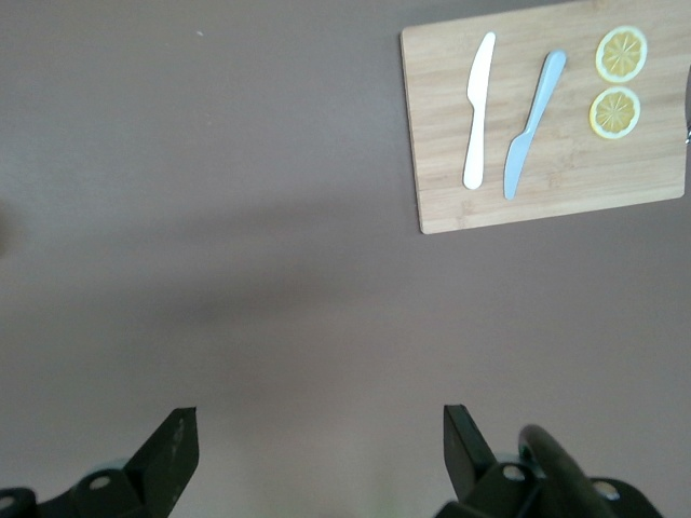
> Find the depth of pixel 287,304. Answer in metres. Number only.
0.556
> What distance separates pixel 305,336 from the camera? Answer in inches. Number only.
22.3
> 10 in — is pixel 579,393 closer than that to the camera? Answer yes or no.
No.
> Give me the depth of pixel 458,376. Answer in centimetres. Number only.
58.5
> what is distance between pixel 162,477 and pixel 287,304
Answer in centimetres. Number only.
43.6
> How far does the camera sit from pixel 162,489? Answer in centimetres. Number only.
12.2
